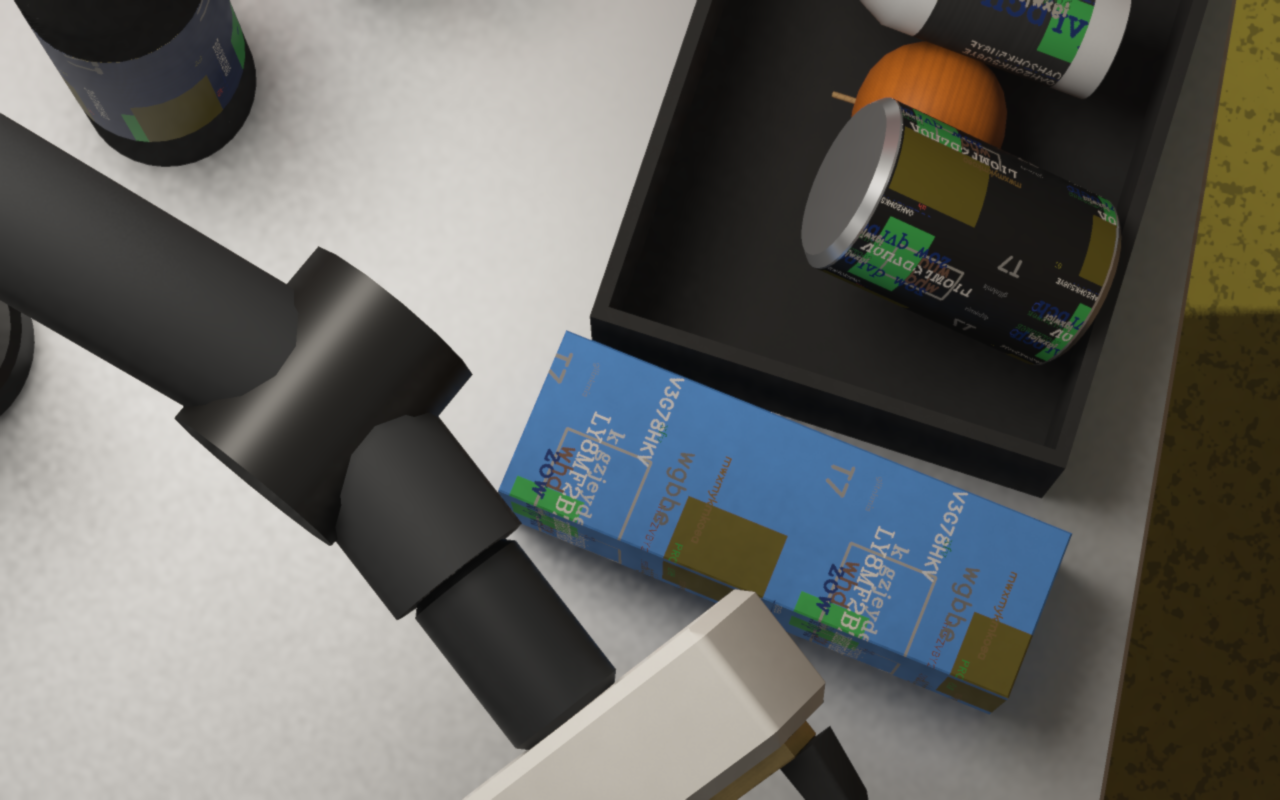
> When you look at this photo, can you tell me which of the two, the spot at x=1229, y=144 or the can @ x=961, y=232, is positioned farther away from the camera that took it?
spot at x=1229, y=144
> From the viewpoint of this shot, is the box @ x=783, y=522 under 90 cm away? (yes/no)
no
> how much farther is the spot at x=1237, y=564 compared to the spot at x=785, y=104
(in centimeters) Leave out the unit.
91
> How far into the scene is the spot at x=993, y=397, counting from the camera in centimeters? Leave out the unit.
130
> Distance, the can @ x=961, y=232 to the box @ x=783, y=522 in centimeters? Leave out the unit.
14
